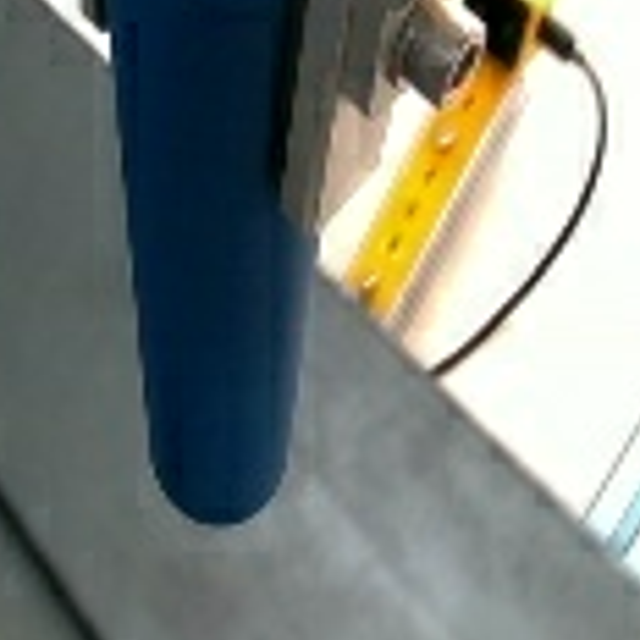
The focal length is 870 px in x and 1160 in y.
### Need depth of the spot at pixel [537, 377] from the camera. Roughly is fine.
That's 56cm.

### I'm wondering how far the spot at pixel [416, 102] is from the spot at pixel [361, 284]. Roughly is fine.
About 10cm.

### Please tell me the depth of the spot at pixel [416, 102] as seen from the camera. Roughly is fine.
It's 59cm away.

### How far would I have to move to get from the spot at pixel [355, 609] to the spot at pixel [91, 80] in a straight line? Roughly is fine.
Best guess: 31cm.

